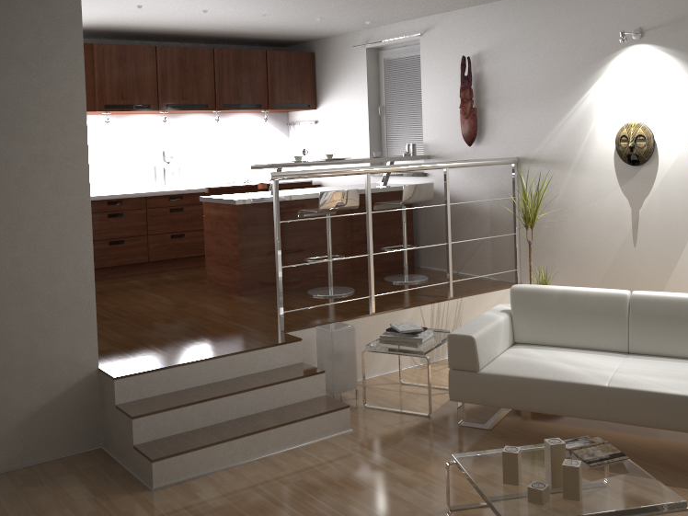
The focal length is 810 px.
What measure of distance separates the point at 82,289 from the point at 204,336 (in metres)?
1.00

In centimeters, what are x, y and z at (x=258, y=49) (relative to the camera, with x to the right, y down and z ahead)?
(-98, -240, 908)

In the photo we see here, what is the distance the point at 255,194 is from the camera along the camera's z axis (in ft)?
23.1

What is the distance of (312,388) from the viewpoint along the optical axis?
4.96 metres

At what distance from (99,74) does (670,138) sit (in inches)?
199

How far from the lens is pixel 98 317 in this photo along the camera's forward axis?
605 centimetres

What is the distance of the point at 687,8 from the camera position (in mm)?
5136

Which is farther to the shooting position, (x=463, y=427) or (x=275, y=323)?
(x=275, y=323)

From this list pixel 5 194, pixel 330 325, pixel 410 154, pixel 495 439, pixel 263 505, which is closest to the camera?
pixel 263 505

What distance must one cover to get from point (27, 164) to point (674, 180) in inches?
161

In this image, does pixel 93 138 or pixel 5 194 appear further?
pixel 93 138

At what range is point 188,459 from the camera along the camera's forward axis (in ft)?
14.0

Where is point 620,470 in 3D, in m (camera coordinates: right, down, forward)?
(1.18, 0.90, 3.53)

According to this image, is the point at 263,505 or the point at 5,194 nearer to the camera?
the point at 263,505

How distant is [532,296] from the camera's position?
5041 mm

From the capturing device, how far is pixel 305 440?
4664mm

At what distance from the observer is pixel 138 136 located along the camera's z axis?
330 inches

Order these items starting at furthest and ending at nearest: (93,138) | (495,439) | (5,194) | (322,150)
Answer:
(322,150), (93,138), (495,439), (5,194)

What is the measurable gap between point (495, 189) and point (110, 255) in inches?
144

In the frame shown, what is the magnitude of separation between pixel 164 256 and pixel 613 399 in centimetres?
499

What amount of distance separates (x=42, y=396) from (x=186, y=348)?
876 mm

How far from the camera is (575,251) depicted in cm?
618

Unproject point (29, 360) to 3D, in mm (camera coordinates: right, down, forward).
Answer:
(-1695, 542, 4479)
